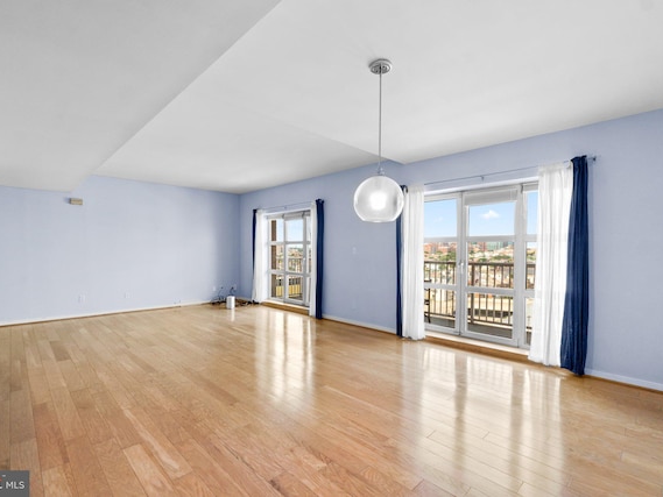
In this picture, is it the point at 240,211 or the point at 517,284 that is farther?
the point at 240,211

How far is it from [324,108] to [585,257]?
10.4ft

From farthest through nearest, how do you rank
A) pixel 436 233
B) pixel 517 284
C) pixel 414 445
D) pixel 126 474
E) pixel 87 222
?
pixel 87 222 > pixel 436 233 > pixel 517 284 > pixel 414 445 > pixel 126 474

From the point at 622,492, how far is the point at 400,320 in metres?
3.33

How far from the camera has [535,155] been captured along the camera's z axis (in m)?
3.95

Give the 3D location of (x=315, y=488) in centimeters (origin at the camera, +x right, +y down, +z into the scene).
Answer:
(-9, 135, 181)

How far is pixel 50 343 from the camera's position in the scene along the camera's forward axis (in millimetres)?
4420

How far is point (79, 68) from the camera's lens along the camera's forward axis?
6.44ft

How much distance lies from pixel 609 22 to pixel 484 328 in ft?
13.3

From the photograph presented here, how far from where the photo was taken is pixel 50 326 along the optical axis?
540 cm

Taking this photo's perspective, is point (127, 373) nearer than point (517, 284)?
Yes

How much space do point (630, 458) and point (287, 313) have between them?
5.49 meters

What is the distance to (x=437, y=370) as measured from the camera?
12.1ft

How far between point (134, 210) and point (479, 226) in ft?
21.9

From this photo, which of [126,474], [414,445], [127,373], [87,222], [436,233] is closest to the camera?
[126,474]

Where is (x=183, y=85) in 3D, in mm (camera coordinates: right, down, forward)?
(-1023, -1126, 2201)

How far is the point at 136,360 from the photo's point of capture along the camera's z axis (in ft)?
12.5

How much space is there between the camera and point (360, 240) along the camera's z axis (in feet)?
19.2

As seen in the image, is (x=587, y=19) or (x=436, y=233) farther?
(x=436, y=233)

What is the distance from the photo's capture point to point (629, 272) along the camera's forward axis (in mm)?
3383

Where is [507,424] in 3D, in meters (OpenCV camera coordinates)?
(1.36, 1.36, 2.55)

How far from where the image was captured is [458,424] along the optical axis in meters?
2.53

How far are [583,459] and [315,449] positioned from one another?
5.67ft
